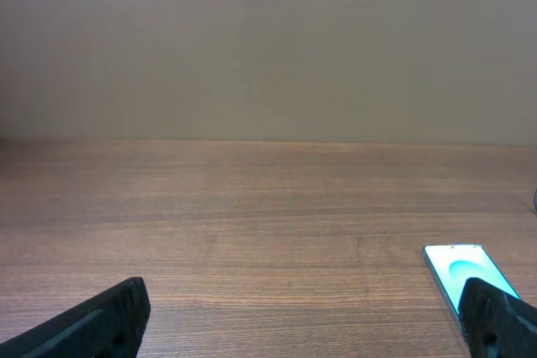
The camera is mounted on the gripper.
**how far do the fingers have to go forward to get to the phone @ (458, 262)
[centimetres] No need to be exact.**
About 20 cm.

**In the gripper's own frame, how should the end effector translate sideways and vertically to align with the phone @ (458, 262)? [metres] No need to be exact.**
Right by 0.16 m / down by 0.16 m.

